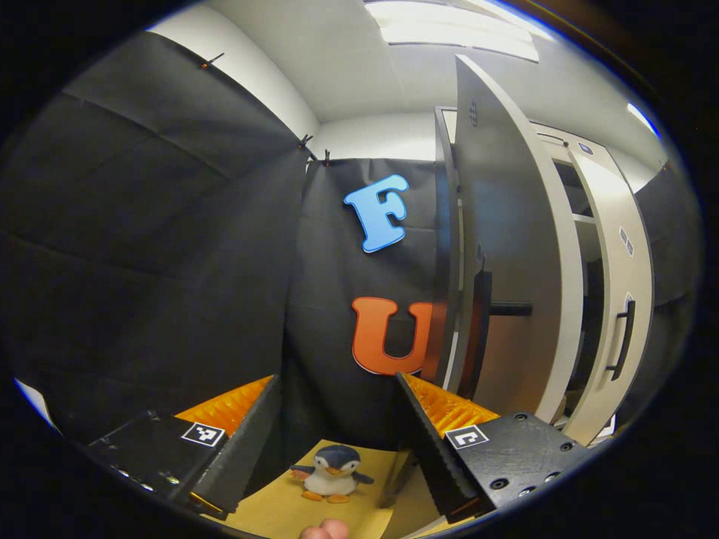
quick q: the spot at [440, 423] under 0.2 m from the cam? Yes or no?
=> yes
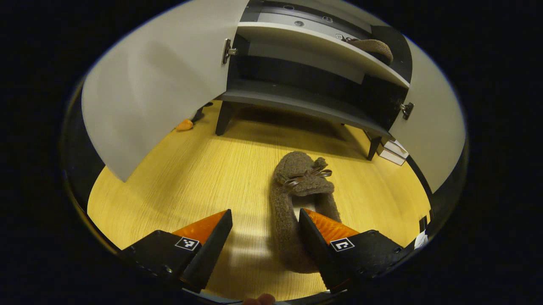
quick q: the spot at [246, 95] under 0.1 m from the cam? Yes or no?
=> no
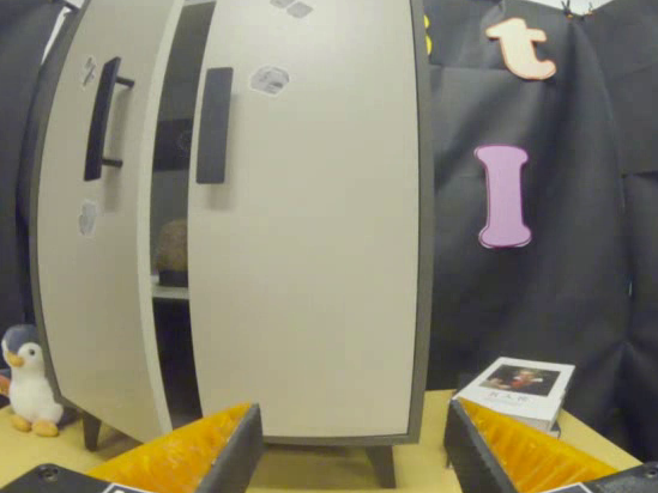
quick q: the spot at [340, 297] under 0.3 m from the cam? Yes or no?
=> no
